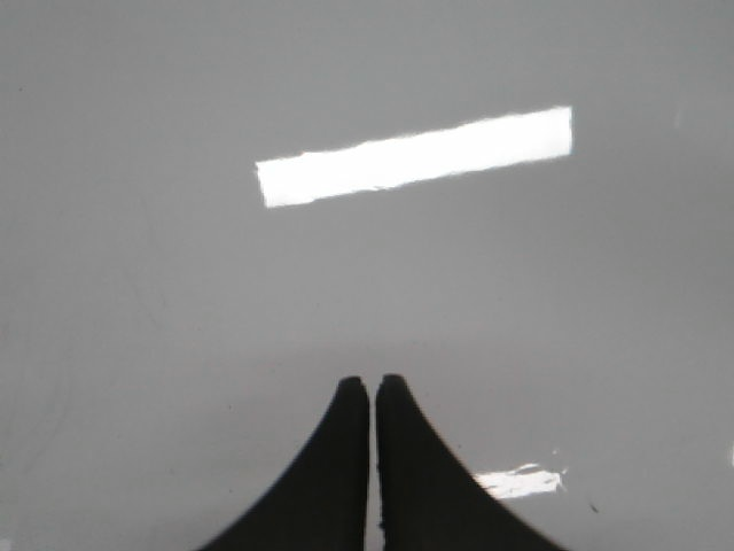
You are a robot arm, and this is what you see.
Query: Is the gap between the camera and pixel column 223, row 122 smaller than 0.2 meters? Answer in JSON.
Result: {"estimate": false}
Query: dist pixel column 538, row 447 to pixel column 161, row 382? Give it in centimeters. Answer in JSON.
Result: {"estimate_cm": 13.6}
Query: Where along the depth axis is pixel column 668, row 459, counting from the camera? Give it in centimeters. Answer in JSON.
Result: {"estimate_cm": 18.7}
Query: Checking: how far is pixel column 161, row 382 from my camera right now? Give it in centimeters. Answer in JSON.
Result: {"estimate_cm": 20.7}
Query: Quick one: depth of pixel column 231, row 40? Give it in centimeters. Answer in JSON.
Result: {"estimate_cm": 25.3}
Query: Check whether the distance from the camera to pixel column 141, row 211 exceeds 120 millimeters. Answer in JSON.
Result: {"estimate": true}
